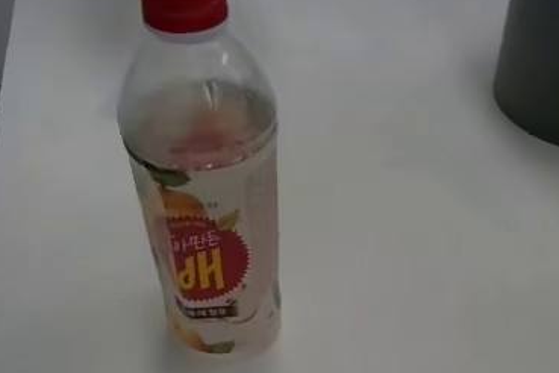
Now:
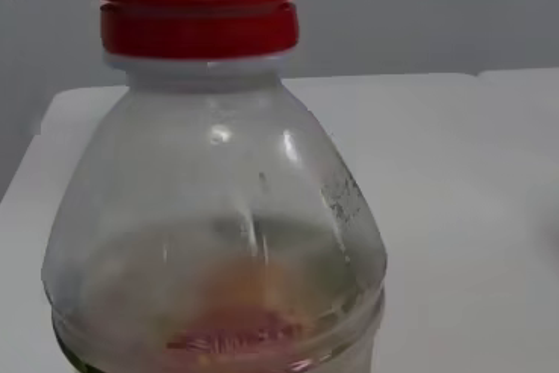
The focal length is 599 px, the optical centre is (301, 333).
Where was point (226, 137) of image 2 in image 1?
[198, 58]
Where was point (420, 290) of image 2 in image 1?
[355, 110]
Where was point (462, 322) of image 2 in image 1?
[382, 136]
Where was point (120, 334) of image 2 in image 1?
[157, 146]
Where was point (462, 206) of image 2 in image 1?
[403, 33]
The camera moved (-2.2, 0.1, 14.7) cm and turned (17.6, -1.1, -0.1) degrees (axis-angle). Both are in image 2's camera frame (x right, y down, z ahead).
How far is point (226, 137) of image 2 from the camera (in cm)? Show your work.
In image 1: (198, 58)
Lens distortion: small
With the camera's turn undone = (198, 58) rotated by (-17.6, 1.1, 0.1) degrees = (218, 259)
Disparity in y = 259 - 137 = 122 px
Pixels from centre = 259 - 333 = -74 px
Depth = (focal length * move down - pixels from centre * move ahead) / disparity = (599 * 0.1 - (-74) * 14.7) / 122 = (59.9 - (-1087.8)) / 122 = 1147.7 / 122 = 9.4 cm
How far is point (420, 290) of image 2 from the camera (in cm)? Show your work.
In image 1: (355, 110)
Lens distortion: small
With the camera's turn undone = (355, 110) rotated by (-17.6, 1.1, 0.1) degrees = (363, 303)
Disparity in x = 363 - 420 = -57 px
Pixels from centre = 363 - 301 = 62 px
Depth = (focal length * move right - pixels from centre * move ahead) / disparity = (599 * (-2.2) - 62 * 14.7) / (-57) = (-1317.8 - 911.4) / (-57) = -2229.2 / (-57) = 39.1 cm
